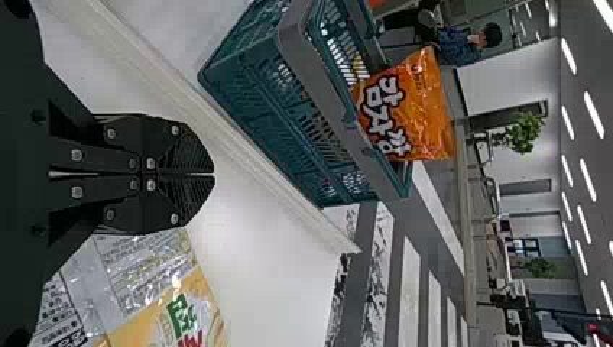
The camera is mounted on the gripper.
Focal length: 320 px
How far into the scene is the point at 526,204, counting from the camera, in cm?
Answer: The point at 526,204 sits about 1071.9 centimetres away.
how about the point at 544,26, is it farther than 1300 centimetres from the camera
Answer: Nope.
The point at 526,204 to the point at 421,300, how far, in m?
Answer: Somewhere around 9.622 metres.
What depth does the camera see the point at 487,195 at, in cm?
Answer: The depth is 835.7 centimetres.
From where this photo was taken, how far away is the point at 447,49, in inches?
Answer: 136.7 inches or so.
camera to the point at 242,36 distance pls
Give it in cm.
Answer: Approximately 40.2 centimetres.
